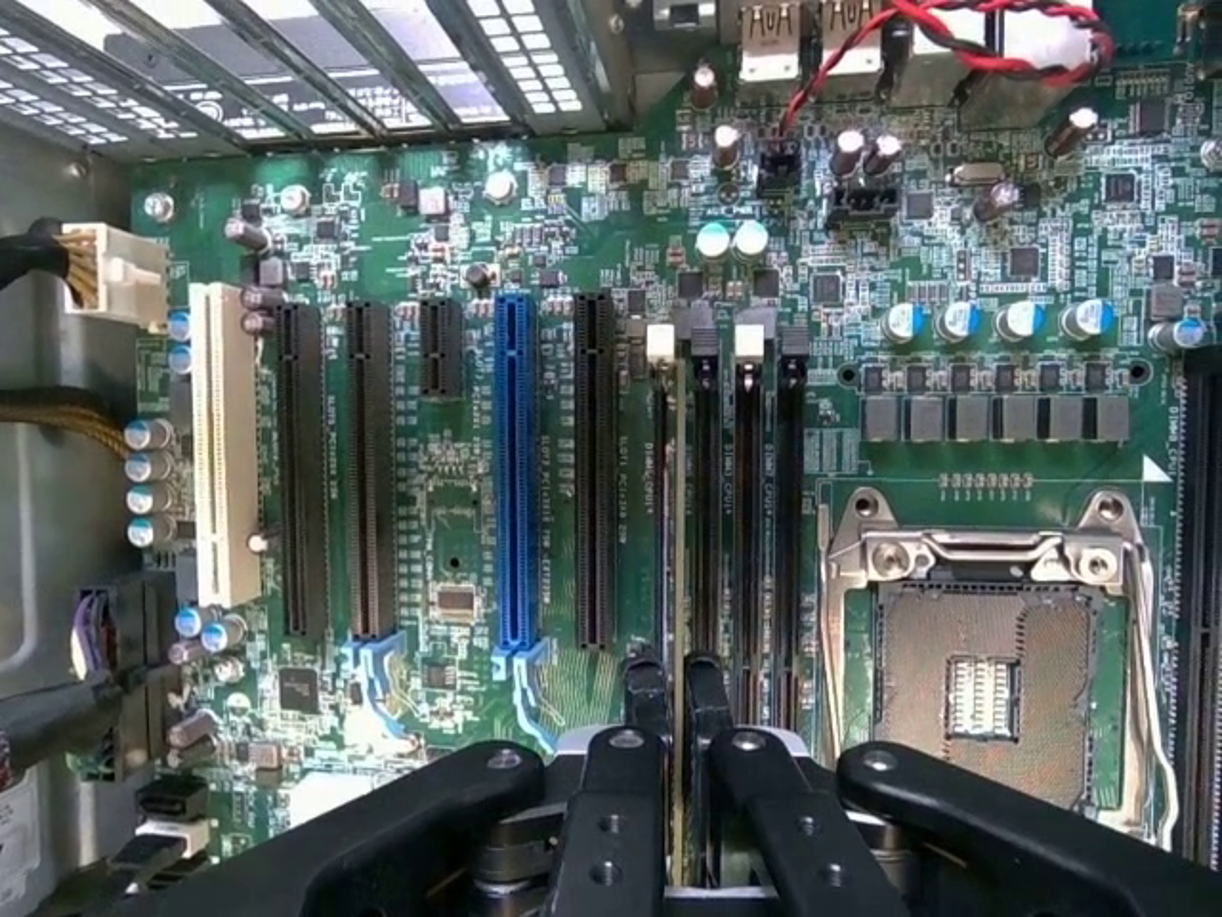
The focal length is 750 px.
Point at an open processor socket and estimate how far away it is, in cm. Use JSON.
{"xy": [984, 669], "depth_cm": 18.3}
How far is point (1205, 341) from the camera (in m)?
0.169
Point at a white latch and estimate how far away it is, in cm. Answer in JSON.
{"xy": [663, 342], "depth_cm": 17.5}
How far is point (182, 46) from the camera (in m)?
0.152
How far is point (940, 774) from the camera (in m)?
0.100
